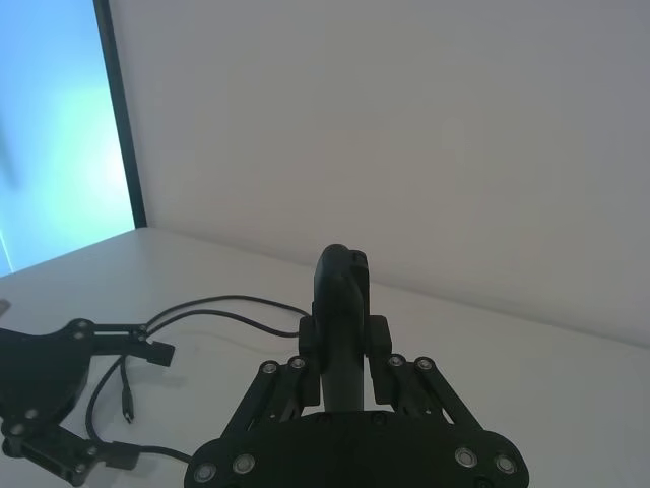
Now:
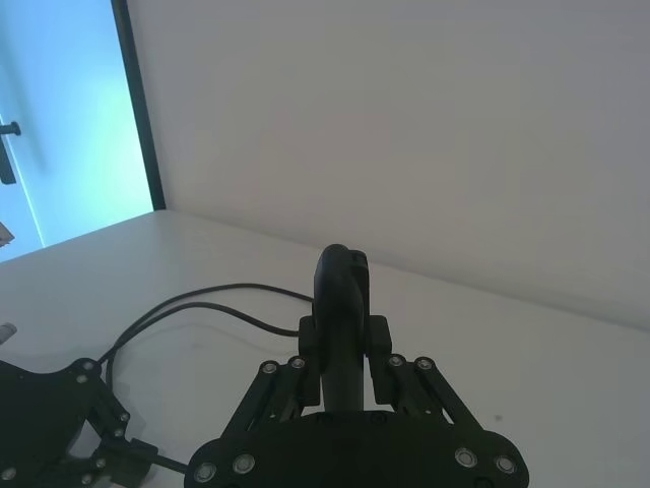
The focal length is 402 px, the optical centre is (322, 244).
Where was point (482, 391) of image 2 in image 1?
hidden
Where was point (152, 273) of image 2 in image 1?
[145, 288]
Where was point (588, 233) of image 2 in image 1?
[511, 257]
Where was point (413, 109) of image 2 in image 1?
[376, 153]
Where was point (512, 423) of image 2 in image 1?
hidden
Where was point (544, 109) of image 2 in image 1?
[477, 160]
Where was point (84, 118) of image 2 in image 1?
[64, 137]
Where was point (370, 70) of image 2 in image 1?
[340, 119]
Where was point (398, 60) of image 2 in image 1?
[364, 113]
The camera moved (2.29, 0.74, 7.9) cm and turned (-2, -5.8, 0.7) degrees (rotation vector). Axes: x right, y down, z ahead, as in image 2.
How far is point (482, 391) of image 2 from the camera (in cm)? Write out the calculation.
Match in image 1: hidden, so can't triangulate
Depth by eye: about 29.7 cm
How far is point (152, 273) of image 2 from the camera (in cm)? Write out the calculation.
Match in image 1: (145, 288)
Lens distortion: small
Without the rotation = (145, 288) rotated by (2, 5.8, -0.7) degrees = (193, 274)
Disparity in x = 193 - 152 = 41 px
Pixels from centre = 193 - 322 = -129 px
Depth = (focal length * move right - pixels from centre * move ahead) / disparity = (402 * 2.29 - (-129) * 7.9) / 41 = (920.58 - (-1019.1)) / 41 = 1939.68 / 41 = 47.3 cm
